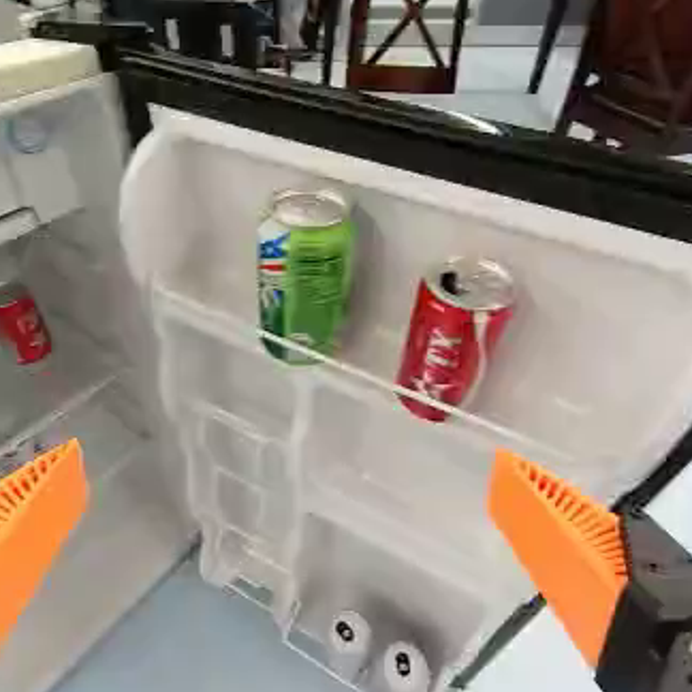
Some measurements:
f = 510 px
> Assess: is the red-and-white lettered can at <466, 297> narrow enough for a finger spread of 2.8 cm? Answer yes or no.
no
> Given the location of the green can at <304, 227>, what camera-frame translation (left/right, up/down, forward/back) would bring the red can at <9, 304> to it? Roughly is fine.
35 cm right, 2 cm up, 31 cm back
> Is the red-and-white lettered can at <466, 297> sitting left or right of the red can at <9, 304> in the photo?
right
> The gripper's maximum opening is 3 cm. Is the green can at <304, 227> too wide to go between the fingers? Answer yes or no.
yes
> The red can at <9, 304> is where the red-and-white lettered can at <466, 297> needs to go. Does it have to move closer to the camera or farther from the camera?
farther
